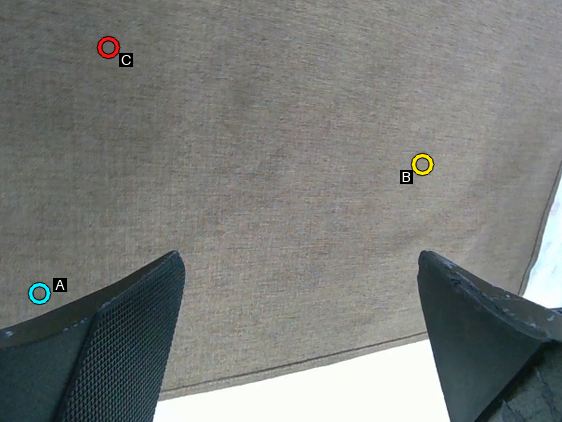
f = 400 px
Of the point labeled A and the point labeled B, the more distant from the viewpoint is the point labeled B.
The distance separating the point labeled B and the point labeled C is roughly 0.226m.
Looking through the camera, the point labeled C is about 0.198m away.
